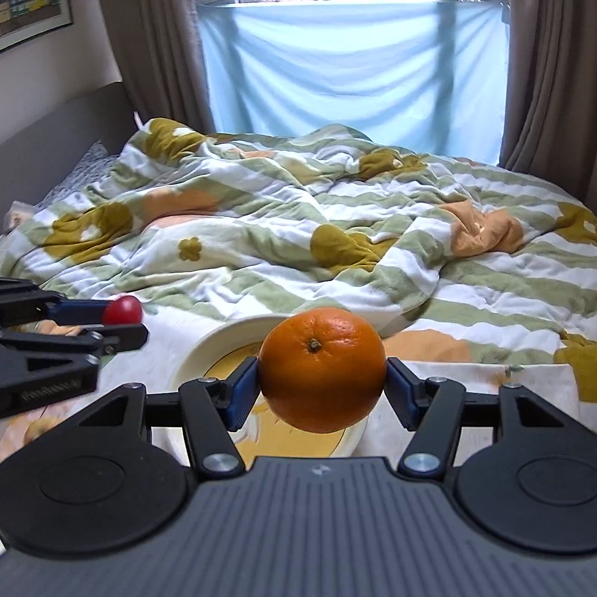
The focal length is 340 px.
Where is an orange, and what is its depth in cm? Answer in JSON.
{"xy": [323, 359], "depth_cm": 11.8}
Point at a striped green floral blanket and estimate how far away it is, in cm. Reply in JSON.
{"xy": [469, 262], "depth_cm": 72.6}
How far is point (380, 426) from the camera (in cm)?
30.2
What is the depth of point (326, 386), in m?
0.115
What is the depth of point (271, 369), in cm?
12.2
